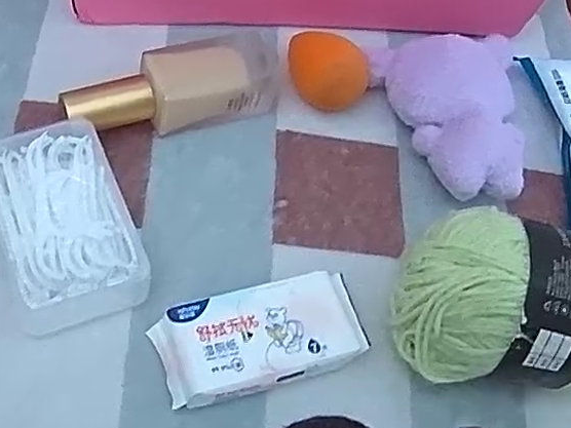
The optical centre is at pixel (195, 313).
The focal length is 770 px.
Determine the 3D coordinates of the purple plush toy in the camera frame, defined as x right, y down, z forward, and express them in centimetres.
(14.6, -7.3, 38.7)

Tell me the x, y and z of the green yarn ball as seen from the camera, in centimetres, with x right, y down, z forward.
(12.9, 1.5, 28.6)

xyz of the wipes pack relative to the camera, in centimetres, axes x right, y down, z forward.
(2.7, 3.2, 31.3)

What translation vector, in centimetres, points from the camera to the orange sponge? Axes: x right, y down, z forward.
(7.1, -9.5, 39.5)

